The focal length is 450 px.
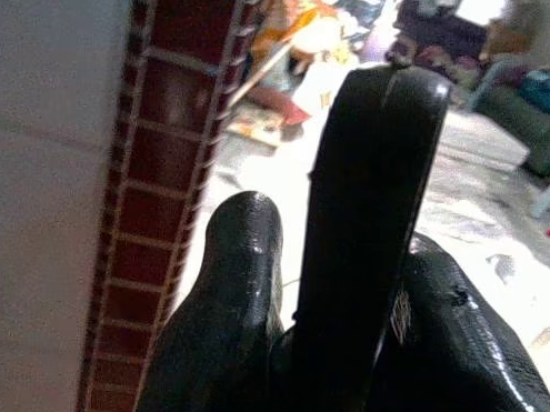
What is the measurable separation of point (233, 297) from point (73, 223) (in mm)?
310

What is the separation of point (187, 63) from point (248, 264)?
230mm

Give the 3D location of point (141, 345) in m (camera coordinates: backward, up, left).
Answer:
(-0.425, -0.130, 0.123)

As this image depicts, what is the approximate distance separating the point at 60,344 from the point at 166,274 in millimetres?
138

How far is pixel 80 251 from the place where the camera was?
35.7 cm

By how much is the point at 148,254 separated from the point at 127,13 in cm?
17.8

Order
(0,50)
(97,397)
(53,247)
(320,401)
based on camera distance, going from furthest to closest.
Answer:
(97,397)
(53,247)
(0,50)
(320,401)

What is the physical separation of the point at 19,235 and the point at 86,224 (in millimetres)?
52

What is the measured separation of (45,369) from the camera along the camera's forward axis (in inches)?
17.51

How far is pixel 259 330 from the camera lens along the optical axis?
0.061m

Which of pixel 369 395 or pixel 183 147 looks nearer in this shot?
pixel 369 395

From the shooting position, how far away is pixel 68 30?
0.858 ft

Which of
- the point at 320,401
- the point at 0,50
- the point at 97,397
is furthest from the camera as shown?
the point at 97,397

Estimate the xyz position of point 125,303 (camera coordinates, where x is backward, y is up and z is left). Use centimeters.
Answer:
(-39.0, -8.3, 12.7)

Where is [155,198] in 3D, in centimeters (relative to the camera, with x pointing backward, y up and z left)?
(-33.0, 0.5, 8.6)

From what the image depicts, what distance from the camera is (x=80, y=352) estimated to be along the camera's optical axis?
43.0cm

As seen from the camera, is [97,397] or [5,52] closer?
[5,52]

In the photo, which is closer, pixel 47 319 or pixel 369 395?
pixel 369 395

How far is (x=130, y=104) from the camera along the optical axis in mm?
290

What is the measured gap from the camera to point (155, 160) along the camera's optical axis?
12.31 inches

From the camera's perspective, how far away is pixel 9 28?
261mm

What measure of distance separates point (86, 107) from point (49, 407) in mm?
356

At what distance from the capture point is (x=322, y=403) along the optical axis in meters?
0.064
